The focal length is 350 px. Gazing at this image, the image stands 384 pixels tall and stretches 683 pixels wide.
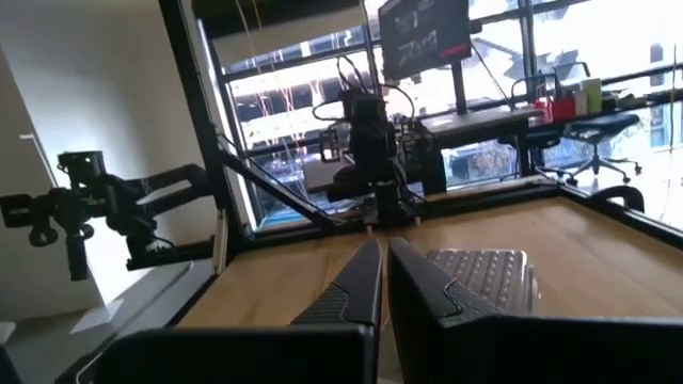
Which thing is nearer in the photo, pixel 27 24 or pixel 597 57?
pixel 27 24

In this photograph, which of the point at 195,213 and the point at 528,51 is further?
the point at 528,51

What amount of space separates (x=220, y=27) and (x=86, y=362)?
377.3 centimetres

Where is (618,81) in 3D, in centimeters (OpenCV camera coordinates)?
(264.7, -108.4, 332.5)

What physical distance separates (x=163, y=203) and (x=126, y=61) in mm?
3142

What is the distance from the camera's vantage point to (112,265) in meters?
2.867

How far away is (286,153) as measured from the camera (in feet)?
11.824

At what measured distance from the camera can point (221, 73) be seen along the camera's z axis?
11.705 feet

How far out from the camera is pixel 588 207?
2.157 feet

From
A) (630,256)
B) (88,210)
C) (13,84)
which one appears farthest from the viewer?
(13,84)

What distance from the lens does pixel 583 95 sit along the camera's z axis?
2150 millimetres

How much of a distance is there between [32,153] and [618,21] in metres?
5.105

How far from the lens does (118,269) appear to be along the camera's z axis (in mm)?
2920

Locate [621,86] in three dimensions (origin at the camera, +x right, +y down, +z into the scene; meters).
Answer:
(2.688, -1.036, 3.338)

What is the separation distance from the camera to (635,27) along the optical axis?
10.833 feet

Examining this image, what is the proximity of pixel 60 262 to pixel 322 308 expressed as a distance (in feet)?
11.353

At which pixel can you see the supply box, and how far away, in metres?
[486, 276], 0.377 metres

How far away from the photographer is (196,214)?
2.749 metres
